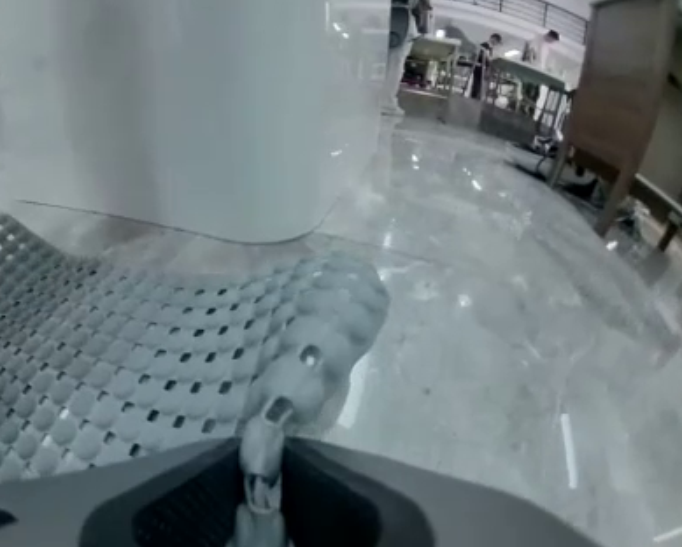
Input: is the mat at pixel column 109, row 337 closer than 9 centimeters to the camera
True or false?
Output: false
Input: which one closer to camera, the point at column 386, row 439 or the point at column 232, row 253?
Output: the point at column 386, row 439
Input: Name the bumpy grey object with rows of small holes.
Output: a perforated rubber-like mat
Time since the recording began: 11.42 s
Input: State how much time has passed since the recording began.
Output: 11.42 seconds have passed since the recording began.
Input: Depth of the point at column 437, row 79 from the viewer? Roughly is fine.
Output: 264 centimeters
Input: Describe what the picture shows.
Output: A gripper holds the edge of a bumpy, perforated mat beside a large smooth white object on a shiny floor, with people and tables in the background.
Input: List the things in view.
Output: mat, gripper, large white object, shiny floor, tables, people, wooden furniture, railing
